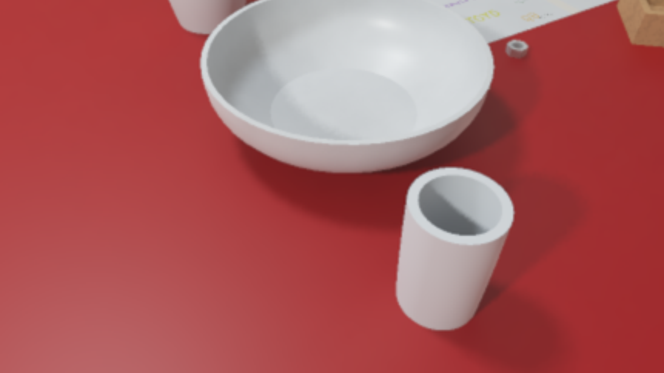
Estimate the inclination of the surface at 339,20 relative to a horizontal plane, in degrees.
57
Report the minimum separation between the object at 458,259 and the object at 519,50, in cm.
20.1
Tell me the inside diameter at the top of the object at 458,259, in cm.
3.2
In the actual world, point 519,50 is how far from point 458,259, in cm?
24.4
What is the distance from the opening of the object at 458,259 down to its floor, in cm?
6.0
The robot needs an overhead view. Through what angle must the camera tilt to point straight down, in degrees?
44
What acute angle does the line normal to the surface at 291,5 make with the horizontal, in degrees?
7
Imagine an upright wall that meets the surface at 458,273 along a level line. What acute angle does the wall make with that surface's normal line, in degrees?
89
